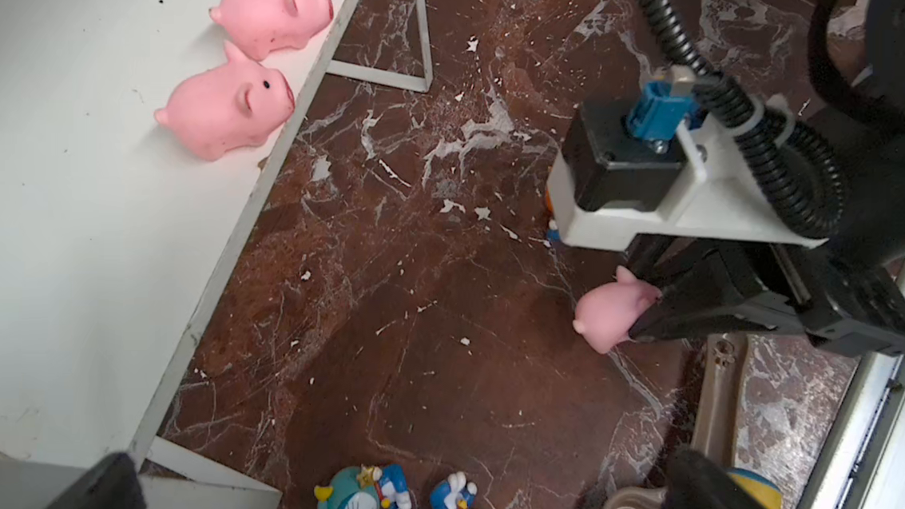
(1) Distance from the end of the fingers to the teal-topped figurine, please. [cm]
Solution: 21.3 centimetres
